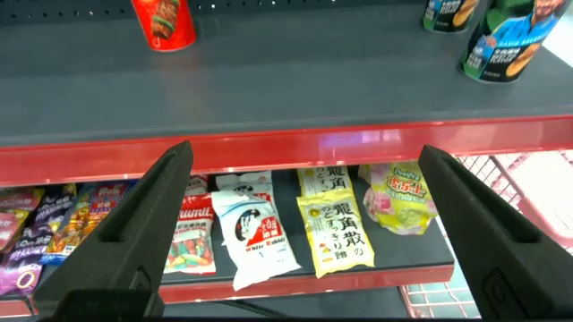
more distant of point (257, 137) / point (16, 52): point (16, 52)
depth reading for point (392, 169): 0.563 meters
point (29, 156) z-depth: 0.275 meters
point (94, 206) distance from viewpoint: 0.637 meters
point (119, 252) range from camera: 0.074 meters
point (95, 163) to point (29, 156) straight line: 0.059 meters
